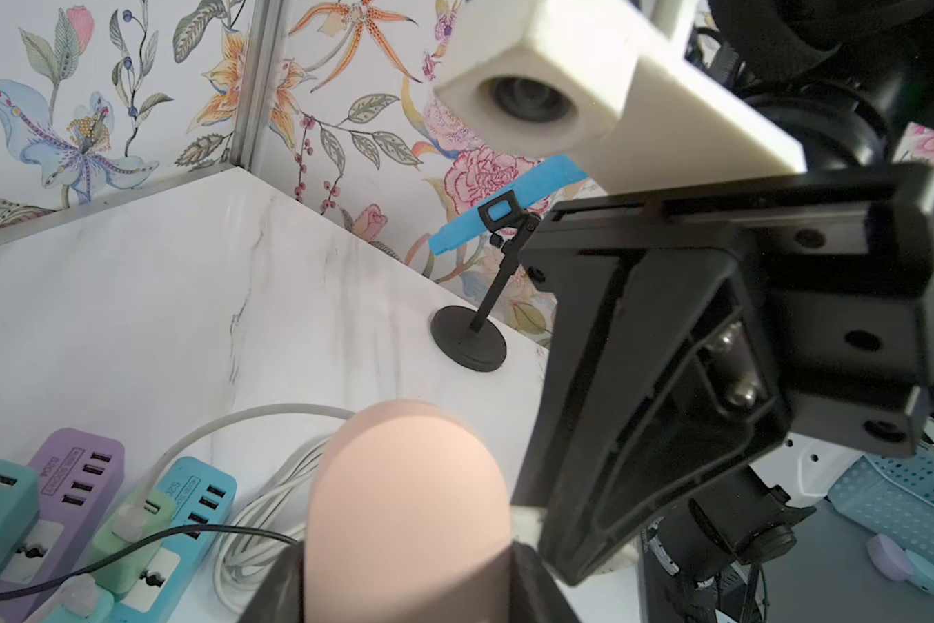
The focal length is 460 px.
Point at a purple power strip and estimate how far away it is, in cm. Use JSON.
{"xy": [80, 461], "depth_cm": 31.2}
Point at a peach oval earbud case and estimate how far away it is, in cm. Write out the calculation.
Position in the image: (406, 550)
Edges: (304, 566), (509, 570)
Apparent span = sqrt((509 - 304)**2 + (570 - 566)**2) = 205 px
True span ~ 3.6 cm
Distance from the camera = focal length * true span / apparent span = 460 * 3.6 / 205 = 8.1 cm
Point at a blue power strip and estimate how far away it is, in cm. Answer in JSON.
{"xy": [199, 486], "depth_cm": 33.0}
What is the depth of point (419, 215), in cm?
77.7
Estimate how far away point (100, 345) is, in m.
0.42
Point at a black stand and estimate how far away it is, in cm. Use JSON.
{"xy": [470, 340], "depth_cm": 63.7}
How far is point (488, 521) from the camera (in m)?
0.08
